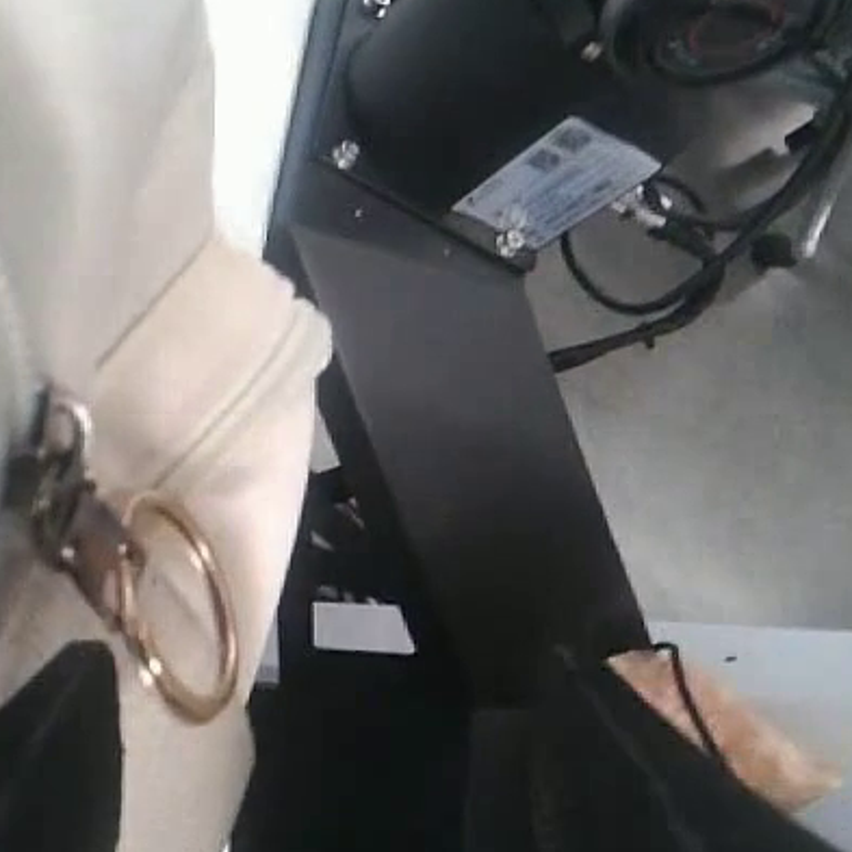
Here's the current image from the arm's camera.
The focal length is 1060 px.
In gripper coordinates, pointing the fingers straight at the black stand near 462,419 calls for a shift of 51 millimetres to the right and 58 millimetres down.
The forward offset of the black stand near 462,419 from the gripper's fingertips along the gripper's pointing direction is 262 millimetres.
